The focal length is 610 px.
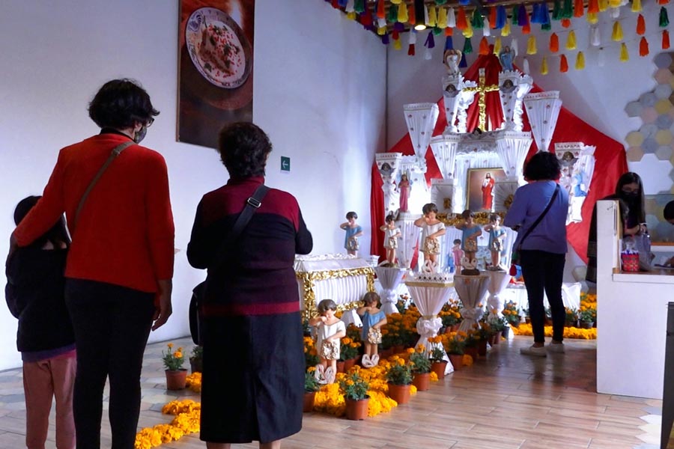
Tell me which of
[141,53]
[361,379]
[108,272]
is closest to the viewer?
[108,272]

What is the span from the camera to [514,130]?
9.20 meters

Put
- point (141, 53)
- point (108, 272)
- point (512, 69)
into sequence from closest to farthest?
point (108, 272)
point (141, 53)
point (512, 69)

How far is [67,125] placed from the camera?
5.55m

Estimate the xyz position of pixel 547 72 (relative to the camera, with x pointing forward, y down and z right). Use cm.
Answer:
(997, -248, 342)

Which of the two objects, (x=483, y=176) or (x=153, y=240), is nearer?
(x=153, y=240)

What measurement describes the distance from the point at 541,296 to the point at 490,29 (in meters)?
5.85

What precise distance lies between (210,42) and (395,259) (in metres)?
3.98

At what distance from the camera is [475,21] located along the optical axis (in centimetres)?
875

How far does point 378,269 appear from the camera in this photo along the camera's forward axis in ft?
25.0

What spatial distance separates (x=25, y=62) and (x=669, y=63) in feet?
29.2

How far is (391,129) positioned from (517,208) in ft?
21.7

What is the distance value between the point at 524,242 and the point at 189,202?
3744mm

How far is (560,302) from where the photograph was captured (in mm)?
5281

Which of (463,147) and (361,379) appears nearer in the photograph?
(361,379)

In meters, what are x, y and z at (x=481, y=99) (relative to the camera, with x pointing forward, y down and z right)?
(10.07, -2.05, 2.37)

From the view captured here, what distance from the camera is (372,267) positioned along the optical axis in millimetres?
7645

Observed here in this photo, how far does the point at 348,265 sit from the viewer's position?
722 centimetres

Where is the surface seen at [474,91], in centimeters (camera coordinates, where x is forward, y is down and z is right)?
(1012, -220, 227)

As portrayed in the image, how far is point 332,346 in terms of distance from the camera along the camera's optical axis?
4258 millimetres

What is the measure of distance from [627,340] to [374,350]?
1.87 meters

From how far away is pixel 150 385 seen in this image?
4.43 meters

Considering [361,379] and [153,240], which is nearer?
[153,240]
